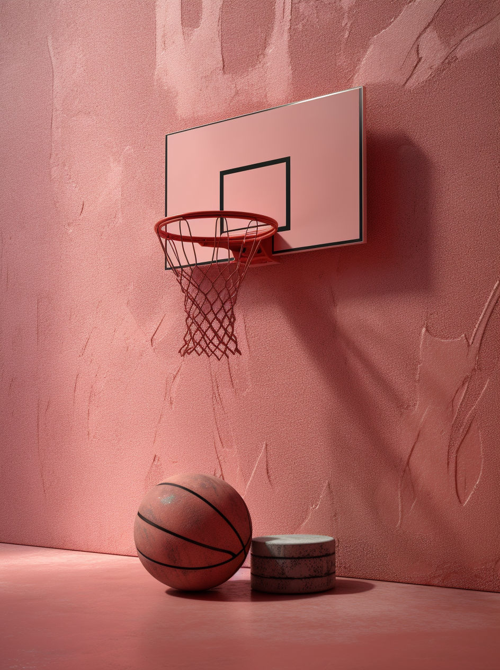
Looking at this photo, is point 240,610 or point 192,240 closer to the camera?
point 240,610

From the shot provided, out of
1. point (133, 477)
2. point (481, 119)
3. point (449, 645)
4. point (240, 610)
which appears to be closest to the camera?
point (449, 645)

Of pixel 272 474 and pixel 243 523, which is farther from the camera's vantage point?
pixel 272 474

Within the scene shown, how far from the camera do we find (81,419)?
155 inches

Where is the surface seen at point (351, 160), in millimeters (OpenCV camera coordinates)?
(435, -742, 3092)

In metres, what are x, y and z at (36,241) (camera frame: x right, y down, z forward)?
(-1.25, -0.55, 4.24)

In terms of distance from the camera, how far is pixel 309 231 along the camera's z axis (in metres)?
3.17

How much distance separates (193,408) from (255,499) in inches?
21.6

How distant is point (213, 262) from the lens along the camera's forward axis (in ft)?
11.1

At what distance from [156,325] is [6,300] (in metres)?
1.18

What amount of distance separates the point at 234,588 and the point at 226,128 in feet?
6.79

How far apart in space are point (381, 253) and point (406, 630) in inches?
61.0

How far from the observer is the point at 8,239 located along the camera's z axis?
4391 millimetres

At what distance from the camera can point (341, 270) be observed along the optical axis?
3205mm

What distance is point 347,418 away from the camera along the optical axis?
312 centimetres

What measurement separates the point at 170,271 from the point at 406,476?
5.13ft

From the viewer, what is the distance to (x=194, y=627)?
87.4 inches

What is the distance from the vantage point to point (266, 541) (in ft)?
9.00

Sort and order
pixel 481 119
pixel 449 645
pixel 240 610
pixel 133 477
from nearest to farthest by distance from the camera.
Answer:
1. pixel 449 645
2. pixel 240 610
3. pixel 481 119
4. pixel 133 477

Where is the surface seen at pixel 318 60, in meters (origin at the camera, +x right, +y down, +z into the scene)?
(0.31, -1.27, 3.35)

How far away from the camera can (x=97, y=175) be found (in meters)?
4.03

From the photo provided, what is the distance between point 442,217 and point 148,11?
2075 millimetres

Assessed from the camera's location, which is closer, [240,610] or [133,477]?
[240,610]
